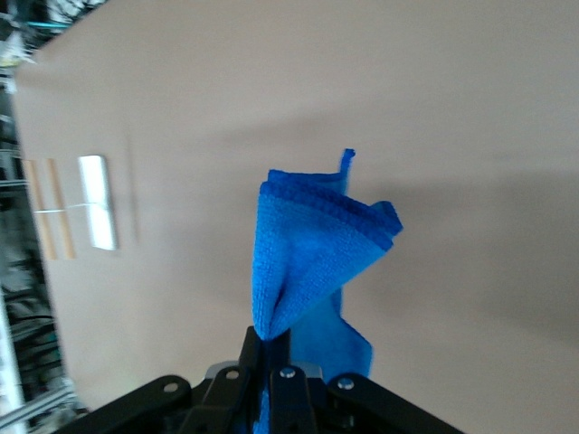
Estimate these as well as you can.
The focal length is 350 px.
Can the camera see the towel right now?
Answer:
yes
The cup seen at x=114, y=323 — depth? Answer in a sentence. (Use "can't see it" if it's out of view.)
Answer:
can't see it
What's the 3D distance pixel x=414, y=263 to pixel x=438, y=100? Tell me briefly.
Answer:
Best guess: 18.1 centimeters.
